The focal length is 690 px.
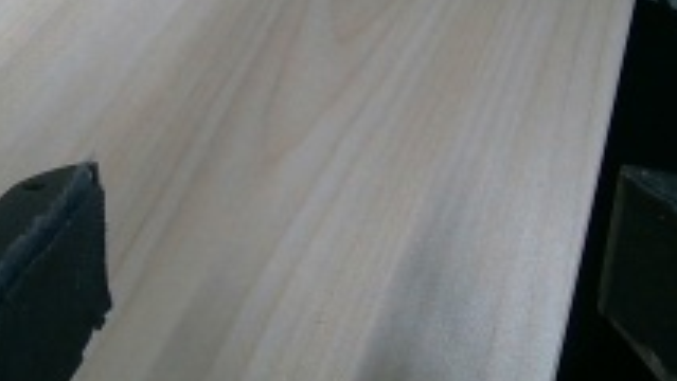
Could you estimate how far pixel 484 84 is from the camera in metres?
0.172

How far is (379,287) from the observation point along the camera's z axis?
0.141 meters

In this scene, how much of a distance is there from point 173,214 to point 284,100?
38 mm

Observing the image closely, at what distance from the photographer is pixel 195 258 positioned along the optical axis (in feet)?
0.446

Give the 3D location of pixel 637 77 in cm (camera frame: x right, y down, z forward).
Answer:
(13.4, -5.1, 31.6)

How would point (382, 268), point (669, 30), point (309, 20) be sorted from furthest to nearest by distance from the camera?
point (669, 30), point (309, 20), point (382, 268)

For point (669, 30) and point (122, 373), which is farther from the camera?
point (669, 30)

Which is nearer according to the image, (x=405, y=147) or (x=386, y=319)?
(x=386, y=319)

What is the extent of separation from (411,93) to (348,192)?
0.033 meters

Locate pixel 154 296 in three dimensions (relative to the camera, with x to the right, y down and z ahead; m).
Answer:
(-0.035, 0.020, 0.130)

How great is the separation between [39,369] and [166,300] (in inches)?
2.27

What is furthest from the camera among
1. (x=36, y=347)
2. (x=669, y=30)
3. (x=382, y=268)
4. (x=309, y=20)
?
(x=669, y=30)

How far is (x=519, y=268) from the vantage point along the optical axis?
150 millimetres

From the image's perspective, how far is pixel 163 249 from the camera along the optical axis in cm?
13.5

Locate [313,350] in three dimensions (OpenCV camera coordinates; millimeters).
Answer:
(-5, 30, 132)

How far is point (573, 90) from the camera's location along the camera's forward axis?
0.580 feet

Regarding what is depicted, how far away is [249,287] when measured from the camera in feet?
0.444

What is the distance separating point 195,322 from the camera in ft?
0.426

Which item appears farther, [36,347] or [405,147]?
[405,147]

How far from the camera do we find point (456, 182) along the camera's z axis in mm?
157

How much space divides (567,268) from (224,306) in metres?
0.074
